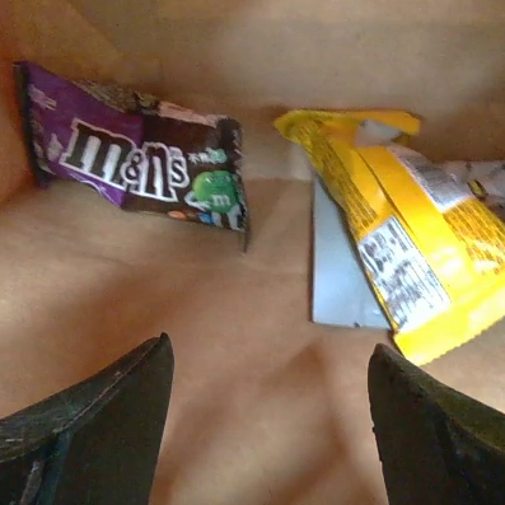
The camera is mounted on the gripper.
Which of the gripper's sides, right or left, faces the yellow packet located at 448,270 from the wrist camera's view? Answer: Right
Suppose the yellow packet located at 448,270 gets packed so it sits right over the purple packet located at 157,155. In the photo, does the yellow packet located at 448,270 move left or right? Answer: Left
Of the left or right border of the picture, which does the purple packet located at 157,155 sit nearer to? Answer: Left
